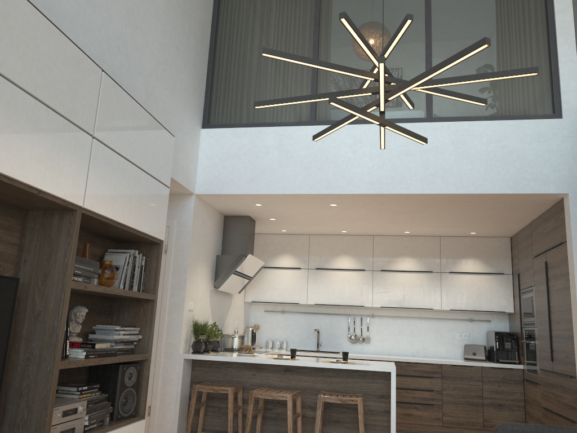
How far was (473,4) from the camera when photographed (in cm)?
497

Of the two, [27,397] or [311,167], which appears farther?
[311,167]

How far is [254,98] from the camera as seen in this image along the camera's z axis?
5189mm

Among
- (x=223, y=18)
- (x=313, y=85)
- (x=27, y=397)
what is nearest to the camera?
(x=27, y=397)

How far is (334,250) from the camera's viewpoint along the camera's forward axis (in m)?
6.73

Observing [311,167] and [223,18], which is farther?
[223,18]

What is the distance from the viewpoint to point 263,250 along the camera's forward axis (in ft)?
22.7

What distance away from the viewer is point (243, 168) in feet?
16.3

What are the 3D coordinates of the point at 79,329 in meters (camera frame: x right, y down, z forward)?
(-1.23, 0.66, 2.93)

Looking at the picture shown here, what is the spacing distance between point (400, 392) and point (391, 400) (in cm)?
182

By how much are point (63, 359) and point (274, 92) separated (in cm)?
345

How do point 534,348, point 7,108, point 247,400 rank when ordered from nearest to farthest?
point 7,108, point 247,400, point 534,348

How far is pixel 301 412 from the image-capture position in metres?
4.39

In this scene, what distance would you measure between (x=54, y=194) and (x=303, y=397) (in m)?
3.11

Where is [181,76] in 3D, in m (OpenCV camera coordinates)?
(-1.00, -1.30, 4.66)

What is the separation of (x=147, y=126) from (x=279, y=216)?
2767 mm

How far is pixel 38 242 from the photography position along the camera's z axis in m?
2.57

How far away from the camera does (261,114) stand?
513 cm

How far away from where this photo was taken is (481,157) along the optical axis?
4.57m

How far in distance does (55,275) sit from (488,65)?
13.9 feet

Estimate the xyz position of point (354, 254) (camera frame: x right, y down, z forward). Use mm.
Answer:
(884, 508, 6673)

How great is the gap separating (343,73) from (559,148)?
322cm

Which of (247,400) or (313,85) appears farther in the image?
(313,85)
